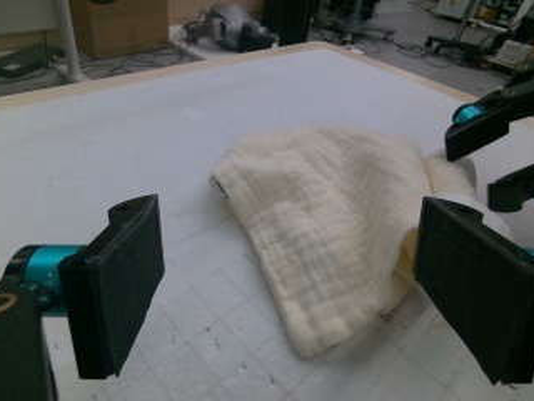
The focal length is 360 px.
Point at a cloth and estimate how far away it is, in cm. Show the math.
Position in the image: (317, 218)
Endpoints: (259, 255), (427, 176)
Apparent size = √((427 - 259)² + (255 - 176)²) = 186 px
Actual size ≈ 10.6 cm
Distance = focal length × actual size / apparent size = 360 × 10.6 / 186 = 20.5 cm
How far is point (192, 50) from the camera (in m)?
2.34
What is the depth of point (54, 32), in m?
1.93
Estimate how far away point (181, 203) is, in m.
0.25
